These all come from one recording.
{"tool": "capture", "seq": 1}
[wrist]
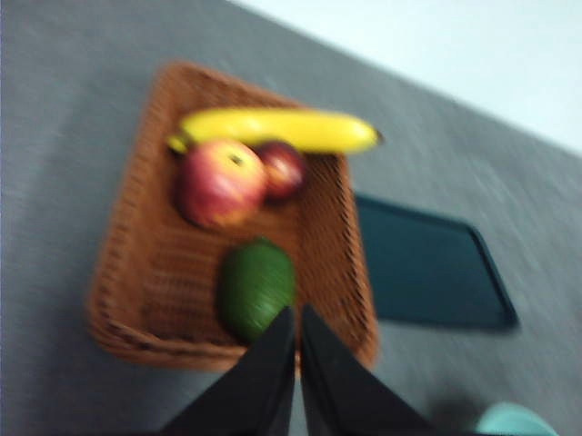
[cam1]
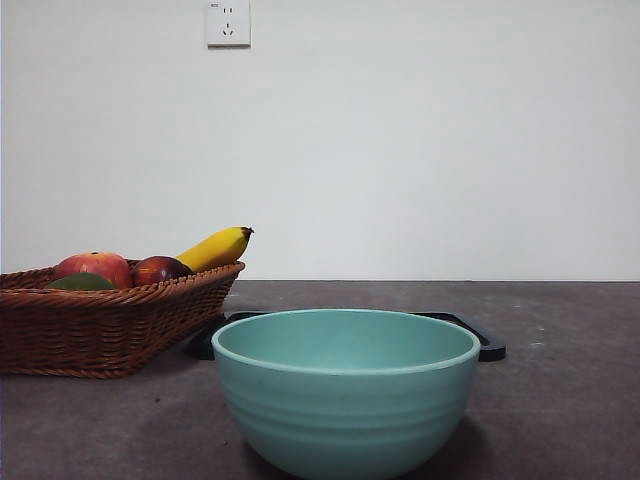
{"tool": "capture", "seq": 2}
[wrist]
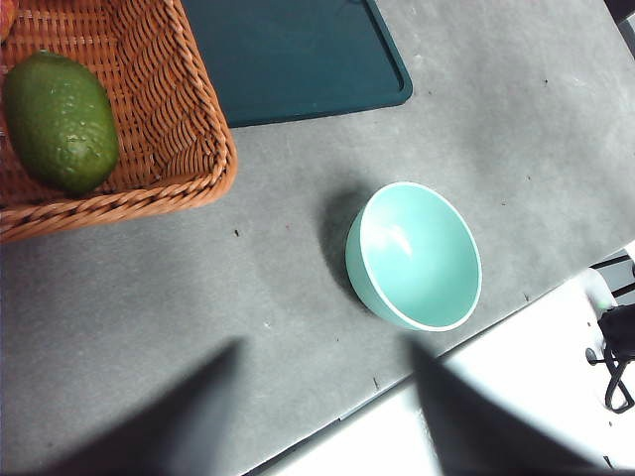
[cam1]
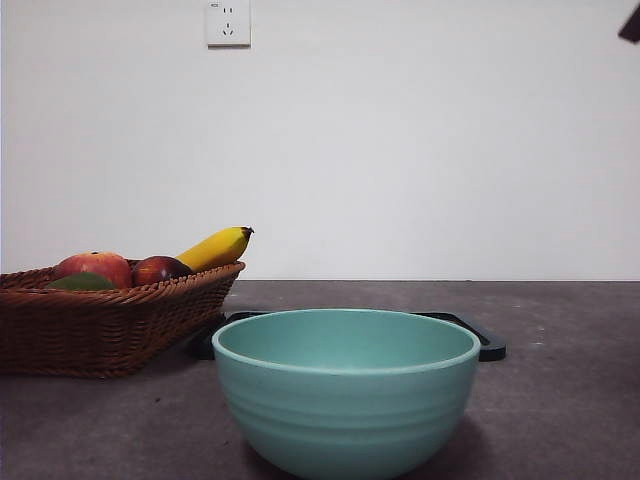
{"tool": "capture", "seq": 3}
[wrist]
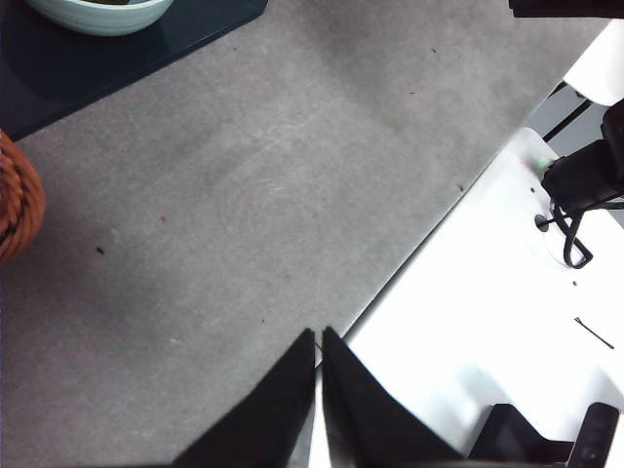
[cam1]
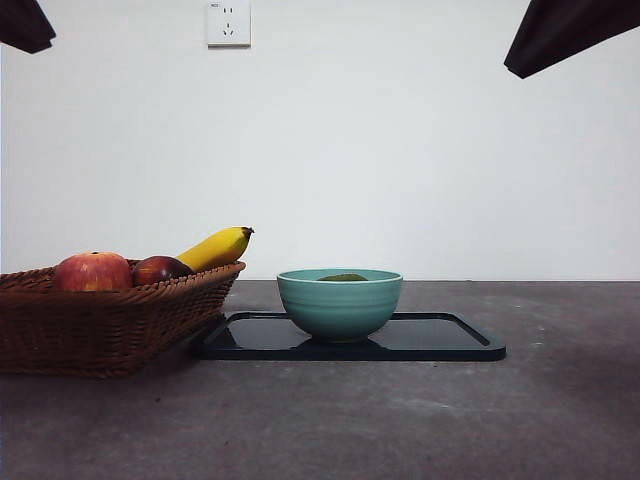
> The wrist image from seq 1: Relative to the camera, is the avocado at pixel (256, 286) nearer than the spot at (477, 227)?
Yep.
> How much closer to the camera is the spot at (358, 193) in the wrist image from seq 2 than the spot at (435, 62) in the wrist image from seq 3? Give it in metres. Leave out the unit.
0.066
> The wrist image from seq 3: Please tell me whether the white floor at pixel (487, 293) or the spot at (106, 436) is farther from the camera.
white floor at pixel (487, 293)
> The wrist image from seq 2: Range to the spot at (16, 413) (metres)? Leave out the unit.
0.238
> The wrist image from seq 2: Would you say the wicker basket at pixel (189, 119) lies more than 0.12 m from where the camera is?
Yep.
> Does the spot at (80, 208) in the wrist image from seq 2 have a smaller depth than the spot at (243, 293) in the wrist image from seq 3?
Yep.
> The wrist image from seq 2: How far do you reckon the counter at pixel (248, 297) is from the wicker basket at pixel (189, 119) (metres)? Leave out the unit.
0.129
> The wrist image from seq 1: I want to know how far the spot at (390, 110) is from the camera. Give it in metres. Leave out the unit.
0.683
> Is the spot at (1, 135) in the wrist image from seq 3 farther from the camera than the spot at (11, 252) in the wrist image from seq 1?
Nope.
